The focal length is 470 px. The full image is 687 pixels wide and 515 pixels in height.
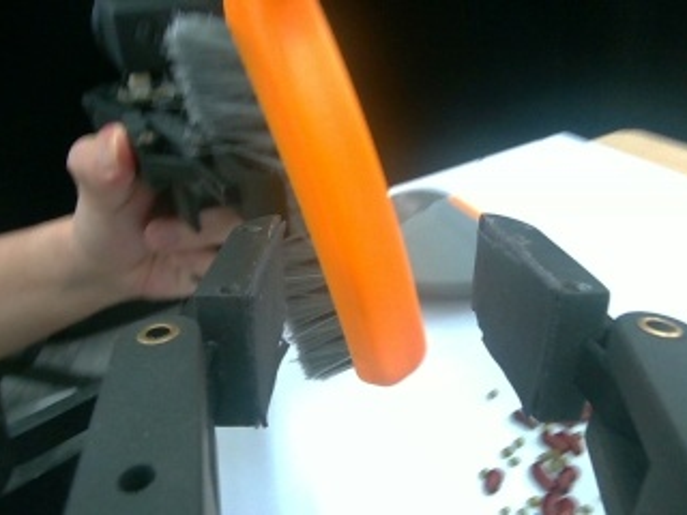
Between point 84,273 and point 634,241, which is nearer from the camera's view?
point 84,273

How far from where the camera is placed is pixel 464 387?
0.982ft

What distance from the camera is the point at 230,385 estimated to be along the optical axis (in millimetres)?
79

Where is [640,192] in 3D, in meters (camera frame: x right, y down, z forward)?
(0.287, -0.063, 0.445)

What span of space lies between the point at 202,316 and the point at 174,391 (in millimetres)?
18

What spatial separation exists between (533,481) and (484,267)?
0.647ft

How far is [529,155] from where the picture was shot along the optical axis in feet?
1.82

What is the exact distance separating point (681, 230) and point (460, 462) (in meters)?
0.29

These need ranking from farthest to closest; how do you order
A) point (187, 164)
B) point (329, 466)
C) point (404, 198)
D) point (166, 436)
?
point (404, 198), point (329, 466), point (187, 164), point (166, 436)

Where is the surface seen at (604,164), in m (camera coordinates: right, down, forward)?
(0.284, -0.102, 0.503)

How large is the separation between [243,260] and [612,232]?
0.40 meters

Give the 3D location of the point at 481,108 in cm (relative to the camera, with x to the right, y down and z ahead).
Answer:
(31.7, -34.1, 106.3)

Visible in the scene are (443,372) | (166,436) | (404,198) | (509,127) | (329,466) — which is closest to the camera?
(166,436)

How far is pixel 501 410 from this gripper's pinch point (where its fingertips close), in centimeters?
20.7

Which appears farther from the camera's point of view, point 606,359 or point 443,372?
point 443,372

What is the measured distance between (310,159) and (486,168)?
19.21 inches

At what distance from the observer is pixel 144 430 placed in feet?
0.18

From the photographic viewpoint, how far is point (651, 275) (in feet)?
1.15

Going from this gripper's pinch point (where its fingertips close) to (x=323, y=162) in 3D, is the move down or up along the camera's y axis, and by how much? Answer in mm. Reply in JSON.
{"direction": "up", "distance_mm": 27}

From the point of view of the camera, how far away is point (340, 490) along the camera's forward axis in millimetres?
258

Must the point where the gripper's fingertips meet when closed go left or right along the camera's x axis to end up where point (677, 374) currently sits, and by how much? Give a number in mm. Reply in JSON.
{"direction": "right", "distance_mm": 32}

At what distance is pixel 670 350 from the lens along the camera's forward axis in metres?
0.06

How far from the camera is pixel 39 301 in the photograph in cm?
30.3

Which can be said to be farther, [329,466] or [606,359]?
[329,466]

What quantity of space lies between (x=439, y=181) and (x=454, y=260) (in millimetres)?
164

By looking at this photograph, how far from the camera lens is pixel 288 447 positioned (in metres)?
0.29

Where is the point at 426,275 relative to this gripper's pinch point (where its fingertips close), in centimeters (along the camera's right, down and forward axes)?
(5.6, 0.8, 25.7)
